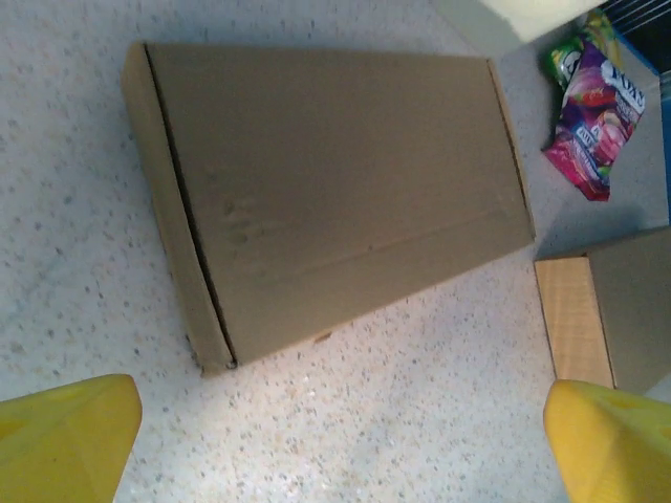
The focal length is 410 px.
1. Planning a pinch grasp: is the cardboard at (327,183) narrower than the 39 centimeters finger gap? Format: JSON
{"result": true}
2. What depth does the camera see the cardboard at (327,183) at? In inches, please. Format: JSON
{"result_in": 9.2}
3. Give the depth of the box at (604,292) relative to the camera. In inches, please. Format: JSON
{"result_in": 15.5}
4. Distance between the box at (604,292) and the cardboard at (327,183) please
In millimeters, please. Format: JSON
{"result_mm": 320}
